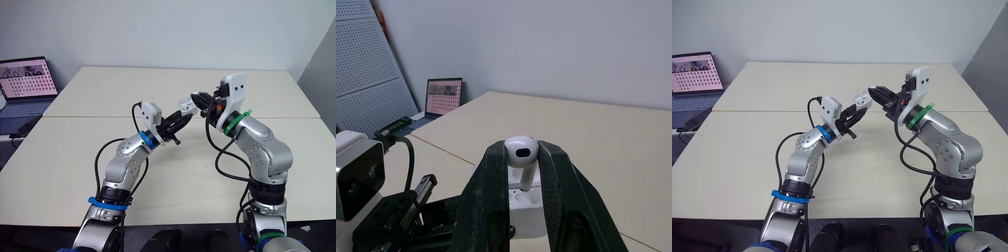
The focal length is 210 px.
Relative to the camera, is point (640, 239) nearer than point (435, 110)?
yes

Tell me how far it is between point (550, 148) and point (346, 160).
about 11.3 centimeters

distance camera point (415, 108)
about 136.2 centimeters

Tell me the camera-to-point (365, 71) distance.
about 113.8 centimeters

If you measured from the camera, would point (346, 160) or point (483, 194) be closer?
point (483, 194)

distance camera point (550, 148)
about 8.7 centimeters

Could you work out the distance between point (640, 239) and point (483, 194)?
about 29.1 centimeters

